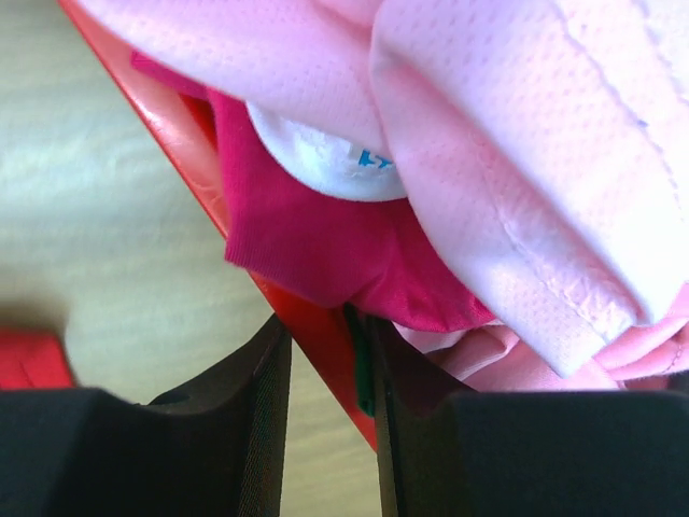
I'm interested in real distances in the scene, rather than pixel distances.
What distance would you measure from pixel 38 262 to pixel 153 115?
132 mm

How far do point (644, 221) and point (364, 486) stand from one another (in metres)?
0.238

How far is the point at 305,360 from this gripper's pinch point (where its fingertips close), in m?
0.080

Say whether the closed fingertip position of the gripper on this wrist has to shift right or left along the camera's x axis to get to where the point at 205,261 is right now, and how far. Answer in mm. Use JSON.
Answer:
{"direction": "left", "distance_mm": 60}

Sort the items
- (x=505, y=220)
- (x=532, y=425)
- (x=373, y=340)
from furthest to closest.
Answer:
(x=373, y=340)
(x=505, y=220)
(x=532, y=425)

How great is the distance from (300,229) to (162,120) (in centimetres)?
4.1

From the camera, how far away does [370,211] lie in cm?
10.0

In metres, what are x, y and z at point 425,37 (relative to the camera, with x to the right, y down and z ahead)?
(0.011, -0.030, 0.056)

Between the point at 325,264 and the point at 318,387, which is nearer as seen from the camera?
the point at 325,264

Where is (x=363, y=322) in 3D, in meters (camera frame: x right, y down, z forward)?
(0.005, 0.018, 0.125)

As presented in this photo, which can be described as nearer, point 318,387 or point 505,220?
point 505,220

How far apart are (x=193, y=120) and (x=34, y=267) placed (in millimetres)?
140

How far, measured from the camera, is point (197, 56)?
0.071 meters

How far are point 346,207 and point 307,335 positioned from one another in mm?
44

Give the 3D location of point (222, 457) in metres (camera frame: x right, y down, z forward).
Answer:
(-0.018, 0.028, 0.060)

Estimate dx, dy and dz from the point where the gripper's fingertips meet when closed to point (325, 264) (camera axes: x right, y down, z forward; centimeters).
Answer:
(0.1, -1.9, -4.9)

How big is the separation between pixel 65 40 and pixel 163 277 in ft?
0.334

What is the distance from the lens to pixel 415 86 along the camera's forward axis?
0.210 feet

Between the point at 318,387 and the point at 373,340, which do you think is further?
the point at 318,387

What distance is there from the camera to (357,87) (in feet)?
0.232

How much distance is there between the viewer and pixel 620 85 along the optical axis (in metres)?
0.057

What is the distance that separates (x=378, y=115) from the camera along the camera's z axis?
7.2 centimetres

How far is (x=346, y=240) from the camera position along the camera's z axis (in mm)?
100

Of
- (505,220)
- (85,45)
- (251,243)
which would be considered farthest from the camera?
(85,45)

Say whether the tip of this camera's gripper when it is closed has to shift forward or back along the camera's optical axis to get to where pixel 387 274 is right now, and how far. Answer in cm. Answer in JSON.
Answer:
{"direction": "back", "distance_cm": 4.6}

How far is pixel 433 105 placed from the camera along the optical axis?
65 millimetres

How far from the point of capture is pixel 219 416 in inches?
2.42
